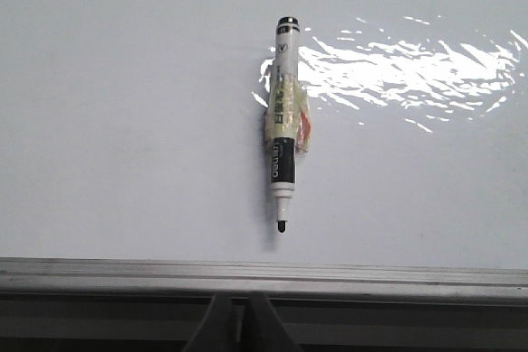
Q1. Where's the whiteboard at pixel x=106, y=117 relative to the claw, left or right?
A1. left

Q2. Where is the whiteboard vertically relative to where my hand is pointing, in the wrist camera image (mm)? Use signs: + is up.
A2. 18

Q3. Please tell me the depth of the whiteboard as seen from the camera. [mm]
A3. 299

